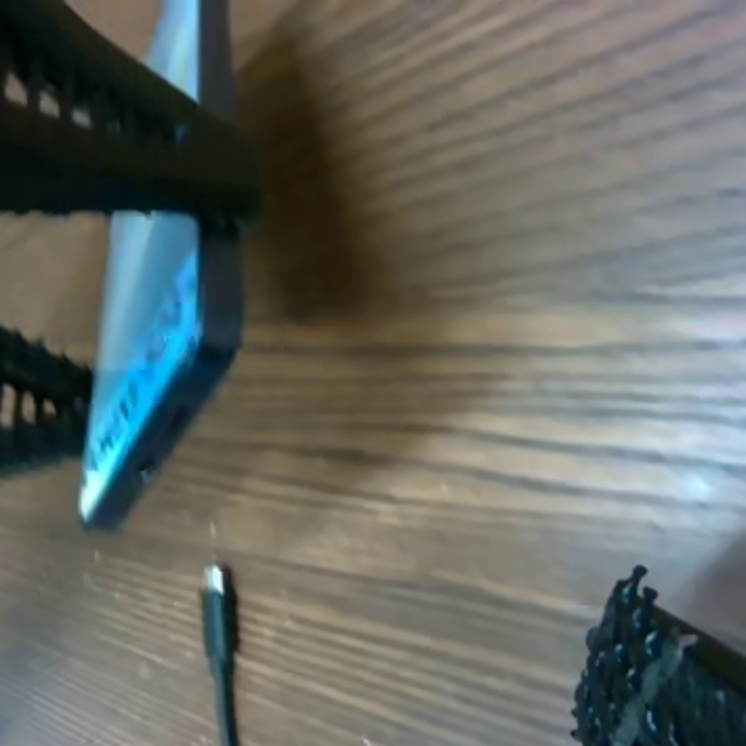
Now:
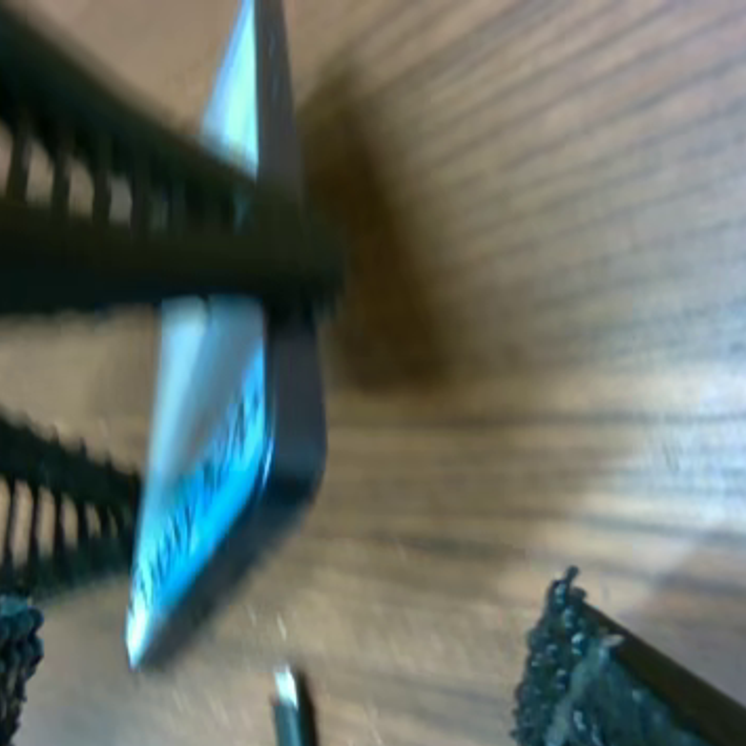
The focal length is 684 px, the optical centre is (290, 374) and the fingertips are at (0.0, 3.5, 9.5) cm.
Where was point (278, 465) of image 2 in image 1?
[206, 339]
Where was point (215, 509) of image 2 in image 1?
[155, 379]
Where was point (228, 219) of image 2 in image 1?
[170, 145]
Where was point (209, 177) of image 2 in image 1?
[155, 107]
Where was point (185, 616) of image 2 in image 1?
[131, 470]
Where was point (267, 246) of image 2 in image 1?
[203, 172]
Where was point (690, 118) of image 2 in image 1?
[578, 97]
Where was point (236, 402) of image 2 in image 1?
[172, 296]
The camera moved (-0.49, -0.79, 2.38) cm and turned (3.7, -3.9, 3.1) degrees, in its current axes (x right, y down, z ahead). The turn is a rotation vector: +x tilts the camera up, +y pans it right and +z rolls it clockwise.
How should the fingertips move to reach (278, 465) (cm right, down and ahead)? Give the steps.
In image 1: (206, 339)
Lens distortion: small
Corrected for the turn = (206, 339) rotated by (-3.7, 3.9, -3.1) degrees = (252, 387)
Shift in y = 387 - 465 = -78 px
Pixels from centre = 387 - 374 = 13 px
Depth = (focal length * move down - pixels from centre * move ahead) / shift = (684 * (-0.79) - 13 * 2.38) / (-78) = (-540.36 - 30.94) / (-78) = -571.3 / (-78) = 7.3 cm
Right of the camera = (x - centre x) * depth / focal length = (278 - 290) * 7.3 / 684 = -0.1 cm
Down from the camera = (y - centre y) * depth / focal length = (465 - 374) * 7.3 / 684 = 1.0 cm
Offset = (right, down, depth) - fingertips = (-0.1, 1.0, 7.3) - (0.0, 3.5, 9.5) = (-0.1, -2.5, -2.2) cm
Between the fingers? no
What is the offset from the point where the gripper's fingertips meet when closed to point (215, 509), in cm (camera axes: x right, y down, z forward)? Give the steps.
In image 1: (155, 379)
Lens distortion: small
Corrected for the turn = (155, 379) rotated by (-3.7, 3.9, -3.1) degrees = (204, 429)
Shift in y = 429 - 509 = -80 px
Pixels from centre = 429 - 374 = 55 px
Depth = (focal length * move down - pixels from centre * move ahead) / shift = (684 * (-0.79) - 55 * 2.38) / (-80) = (-540.36 - 130.9) / (-80) = -671.26 / (-80) = 8.4 cm
Right of the camera = (x - centre x) * depth / focal length = (215 - 290) * 8.4 / 684 = -0.9 cm
Down from the camera = (y - centre y) * depth / focal length = (509 - 374) * 8.4 / 684 = 1.7 cm
Offset = (right, down, depth) - fingertips = (-0.9, 1.7, 8.4) - (0.0, 3.5, 9.5) = (-0.9, -1.8, -1.1) cm
Between the fingers? no
